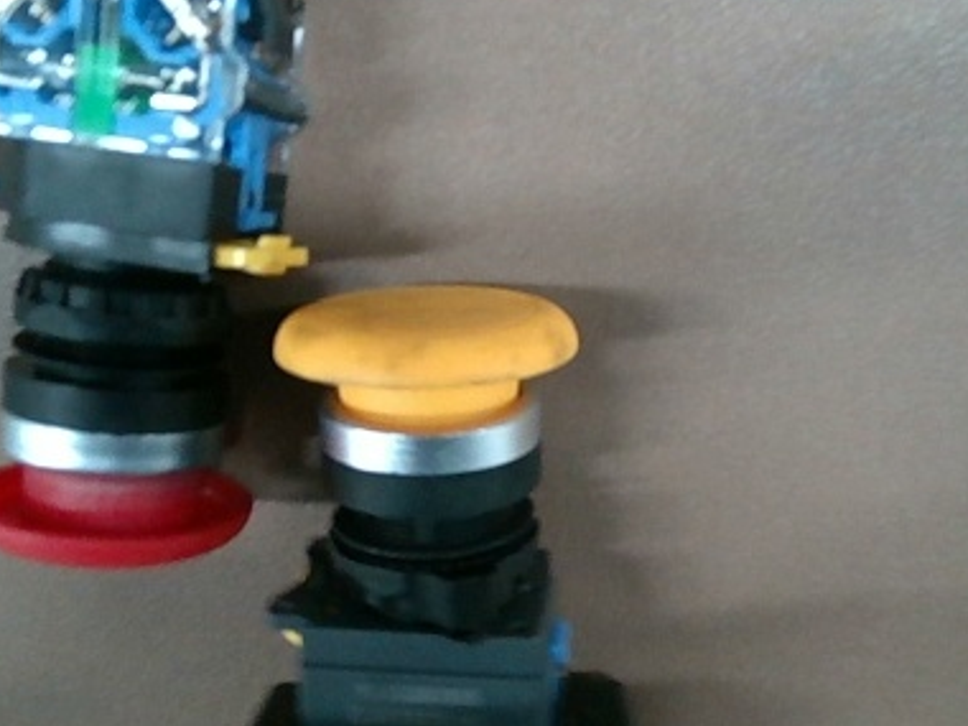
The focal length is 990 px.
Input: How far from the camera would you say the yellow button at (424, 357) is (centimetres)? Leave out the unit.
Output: 11.7
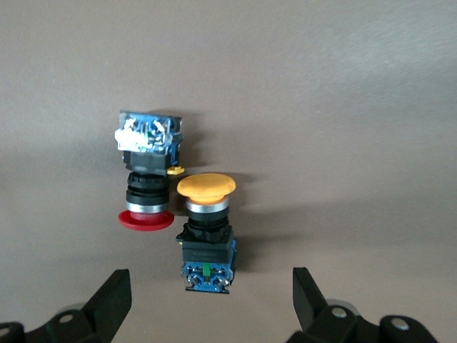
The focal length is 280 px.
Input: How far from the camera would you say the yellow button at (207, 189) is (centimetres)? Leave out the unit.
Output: 17.6
